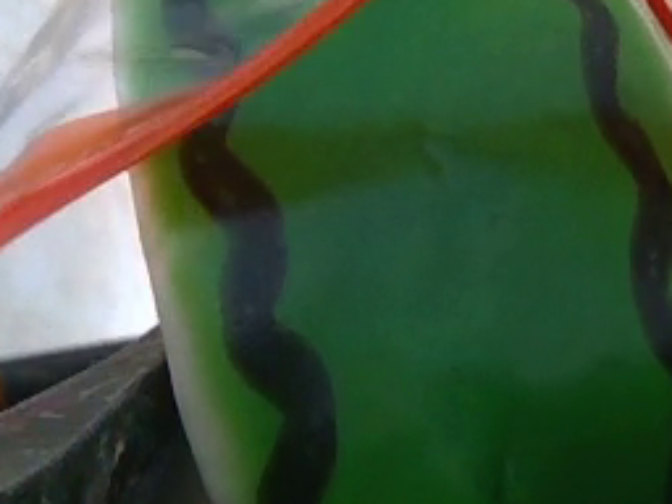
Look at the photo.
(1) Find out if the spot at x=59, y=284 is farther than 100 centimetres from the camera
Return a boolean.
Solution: False
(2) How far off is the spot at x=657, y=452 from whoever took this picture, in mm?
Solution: It's roughly 104 millimetres from the lens.
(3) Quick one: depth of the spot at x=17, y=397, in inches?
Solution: Roughly 5.4 inches from the viewpoint.
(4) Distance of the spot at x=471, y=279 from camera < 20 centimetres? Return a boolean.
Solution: True
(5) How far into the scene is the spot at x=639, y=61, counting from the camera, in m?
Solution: I'd estimate 0.108 metres.
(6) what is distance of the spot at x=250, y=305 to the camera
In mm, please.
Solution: Maybe 101 millimetres.
